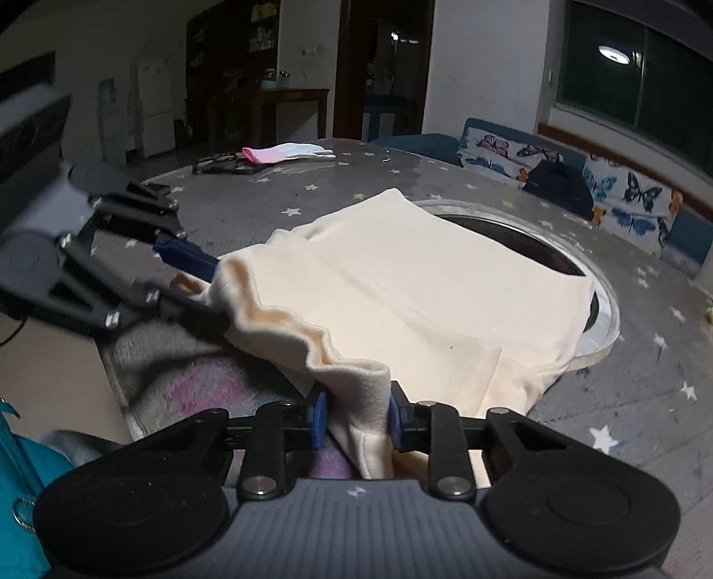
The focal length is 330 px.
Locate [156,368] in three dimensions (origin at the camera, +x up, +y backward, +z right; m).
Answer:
(-0.039, -0.184, -0.130)

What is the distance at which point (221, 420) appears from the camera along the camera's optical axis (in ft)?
0.27

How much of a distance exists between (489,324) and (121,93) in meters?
4.95

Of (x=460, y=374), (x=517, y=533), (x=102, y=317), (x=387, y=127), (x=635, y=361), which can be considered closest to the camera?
(x=517, y=533)

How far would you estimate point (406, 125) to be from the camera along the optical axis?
3.18 metres

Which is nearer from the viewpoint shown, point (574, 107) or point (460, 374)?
point (460, 374)

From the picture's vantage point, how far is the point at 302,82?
7.993ft

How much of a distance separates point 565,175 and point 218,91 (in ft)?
12.91

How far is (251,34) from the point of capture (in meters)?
2.56

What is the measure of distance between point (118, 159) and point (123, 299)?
481.8 centimetres

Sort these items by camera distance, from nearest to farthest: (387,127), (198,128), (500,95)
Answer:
(500,95)
(387,127)
(198,128)

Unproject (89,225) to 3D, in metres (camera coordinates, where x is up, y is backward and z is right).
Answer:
(0.048, -0.142, -0.156)

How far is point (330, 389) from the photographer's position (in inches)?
4.86

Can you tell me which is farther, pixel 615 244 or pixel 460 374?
pixel 615 244

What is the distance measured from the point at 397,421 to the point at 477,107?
7.322ft

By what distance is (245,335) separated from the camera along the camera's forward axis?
0.497ft

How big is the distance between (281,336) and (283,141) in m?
3.30

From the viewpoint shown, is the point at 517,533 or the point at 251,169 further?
the point at 251,169

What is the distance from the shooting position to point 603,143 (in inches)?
62.69

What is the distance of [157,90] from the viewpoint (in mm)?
3025

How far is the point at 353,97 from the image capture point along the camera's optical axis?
2.44 metres

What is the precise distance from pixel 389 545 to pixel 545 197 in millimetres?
1605

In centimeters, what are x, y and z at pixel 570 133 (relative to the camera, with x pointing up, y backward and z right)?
(114.4, -160.5, 139.3)
